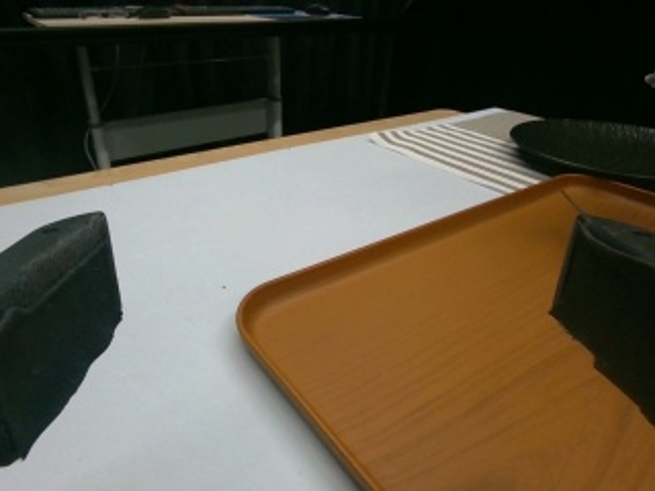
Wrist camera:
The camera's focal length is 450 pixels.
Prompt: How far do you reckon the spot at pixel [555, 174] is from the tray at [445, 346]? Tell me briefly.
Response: The spot at pixel [555, 174] and the tray at [445, 346] are 31.6 centimeters apart.

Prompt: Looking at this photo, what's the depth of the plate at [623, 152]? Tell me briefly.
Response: The distance between the lens and the plate at [623, 152] is 51.8 centimeters.

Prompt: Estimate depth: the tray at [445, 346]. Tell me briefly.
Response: From the viewpoint of this photo, the tray at [445, 346] is 23.9 centimeters away.

